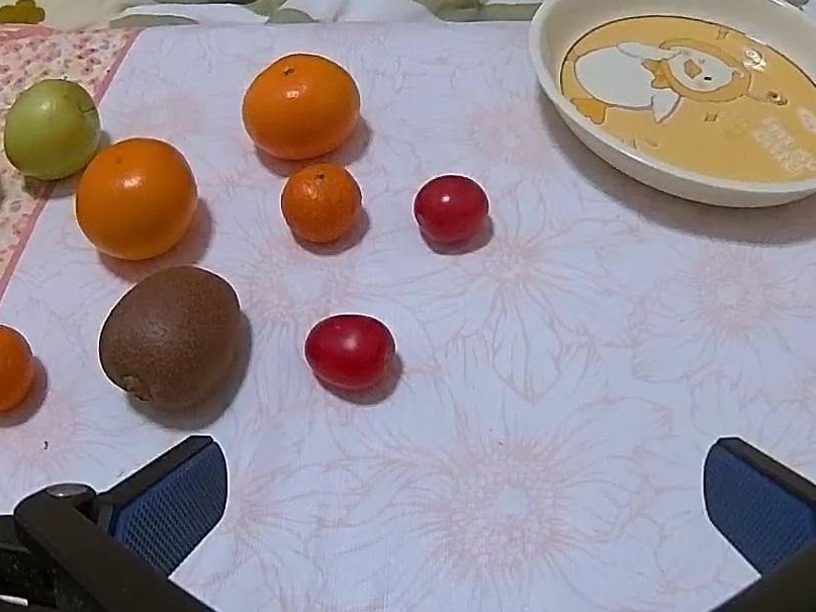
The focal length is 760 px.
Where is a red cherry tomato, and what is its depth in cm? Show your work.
Location: (350, 348)
Edges: (305, 353), (394, 353)
Apparent size = 394 - 305 = 89 px
True size ~ 3.5 cm
Depth = focal length * true size / apparent size = 760 * 3.5 / 89 = 29.9 cm
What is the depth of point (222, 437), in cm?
28.1
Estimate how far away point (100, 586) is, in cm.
6.7
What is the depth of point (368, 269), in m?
0.334
